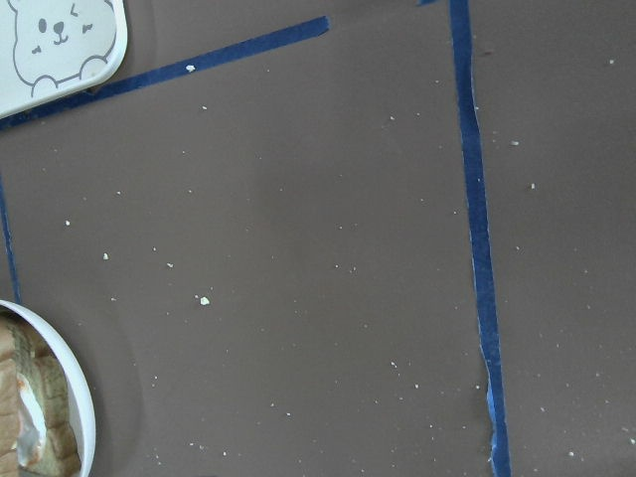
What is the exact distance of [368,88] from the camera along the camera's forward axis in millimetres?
261

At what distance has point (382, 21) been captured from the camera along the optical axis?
25.4 cm

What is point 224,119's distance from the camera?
0.302 m

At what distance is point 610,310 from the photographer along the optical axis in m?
0.226

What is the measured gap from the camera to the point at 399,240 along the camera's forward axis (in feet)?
0.866

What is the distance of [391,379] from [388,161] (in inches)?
5.09

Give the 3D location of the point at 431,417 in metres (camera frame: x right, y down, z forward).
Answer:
(0.066, 0.106, 0.268)

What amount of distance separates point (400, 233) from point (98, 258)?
243mm

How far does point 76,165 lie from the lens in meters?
0.361

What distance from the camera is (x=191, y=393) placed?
13.40 inches

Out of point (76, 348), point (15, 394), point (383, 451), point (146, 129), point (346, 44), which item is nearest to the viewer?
point (346, 44)

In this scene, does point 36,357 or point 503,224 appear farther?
point 36,357

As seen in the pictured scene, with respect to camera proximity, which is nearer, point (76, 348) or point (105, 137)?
point (105, 137)

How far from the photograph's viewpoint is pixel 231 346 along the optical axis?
1.053ft

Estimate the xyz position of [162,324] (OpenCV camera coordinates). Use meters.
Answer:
(-0.117, 0.065, 0.344)

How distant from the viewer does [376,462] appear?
0.938 feet

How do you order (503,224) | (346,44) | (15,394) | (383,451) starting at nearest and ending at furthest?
(503,224)
(346,44)
(383,451)
(15,394)

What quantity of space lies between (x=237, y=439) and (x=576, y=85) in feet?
0.997

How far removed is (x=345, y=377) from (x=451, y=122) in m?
0.164

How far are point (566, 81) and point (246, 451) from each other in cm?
30.3

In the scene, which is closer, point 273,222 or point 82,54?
point 273,222

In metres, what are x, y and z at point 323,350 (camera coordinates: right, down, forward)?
(0.003, 0.072, 0.292)

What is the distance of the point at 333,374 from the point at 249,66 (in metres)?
0.202
